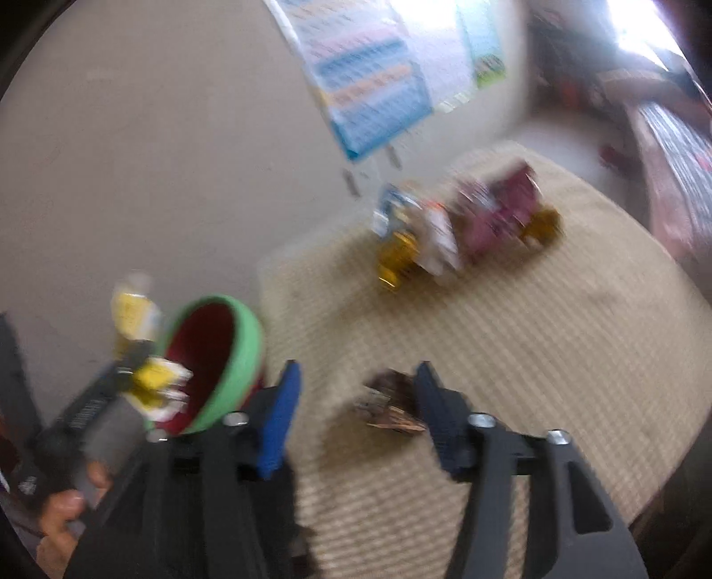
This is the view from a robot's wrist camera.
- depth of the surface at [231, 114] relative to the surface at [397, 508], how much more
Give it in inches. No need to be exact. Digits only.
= 9
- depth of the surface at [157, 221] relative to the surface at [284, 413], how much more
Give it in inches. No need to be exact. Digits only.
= 12
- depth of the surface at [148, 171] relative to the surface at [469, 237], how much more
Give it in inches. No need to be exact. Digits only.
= 3
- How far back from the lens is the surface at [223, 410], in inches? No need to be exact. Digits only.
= 10
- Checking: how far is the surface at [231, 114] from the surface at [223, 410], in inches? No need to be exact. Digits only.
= 20
